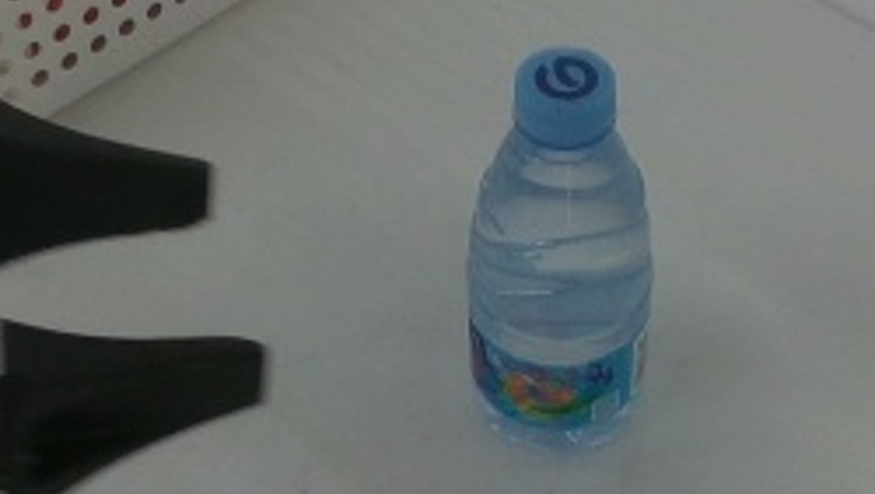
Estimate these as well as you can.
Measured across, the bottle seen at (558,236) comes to 5.8 centimeters.
